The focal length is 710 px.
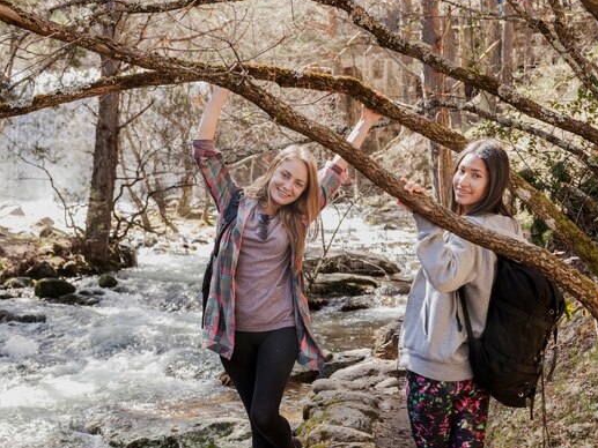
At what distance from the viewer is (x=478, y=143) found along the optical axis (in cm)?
293

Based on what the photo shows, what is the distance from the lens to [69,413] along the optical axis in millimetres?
6717

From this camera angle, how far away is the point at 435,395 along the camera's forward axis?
111 inches

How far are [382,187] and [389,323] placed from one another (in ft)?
23.1

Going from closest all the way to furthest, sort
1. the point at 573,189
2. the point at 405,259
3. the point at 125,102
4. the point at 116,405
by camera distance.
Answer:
1. the point at 573,189
2. the point at 116,405
3. the point at 405,259
4. the point at 125,102

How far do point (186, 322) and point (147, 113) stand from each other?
1112cm

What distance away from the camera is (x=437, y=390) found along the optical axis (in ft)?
9.20

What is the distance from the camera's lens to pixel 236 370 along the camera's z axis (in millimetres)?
3399

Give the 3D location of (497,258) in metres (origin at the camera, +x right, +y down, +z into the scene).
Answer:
(0.81, 0.14, 2.93)

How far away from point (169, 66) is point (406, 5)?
13.2 metres

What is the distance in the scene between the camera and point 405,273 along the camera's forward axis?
555 inches

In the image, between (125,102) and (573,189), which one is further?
(125,102)

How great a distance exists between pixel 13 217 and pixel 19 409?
15518mm

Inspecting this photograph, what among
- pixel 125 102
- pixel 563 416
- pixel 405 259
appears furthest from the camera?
pixel 125 102

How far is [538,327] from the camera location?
9.03 ft

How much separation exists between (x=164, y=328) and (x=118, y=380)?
2.31 metres

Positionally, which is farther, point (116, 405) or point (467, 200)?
point (116, 405)

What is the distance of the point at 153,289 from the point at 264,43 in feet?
26.0

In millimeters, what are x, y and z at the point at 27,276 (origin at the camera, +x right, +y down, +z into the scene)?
(-5001, 968, 13064)

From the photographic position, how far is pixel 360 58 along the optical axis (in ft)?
93.8

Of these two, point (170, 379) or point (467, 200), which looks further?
point (170, 379)

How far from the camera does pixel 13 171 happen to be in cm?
2696

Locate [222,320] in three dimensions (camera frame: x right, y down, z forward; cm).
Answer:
(-36, 45, 334)
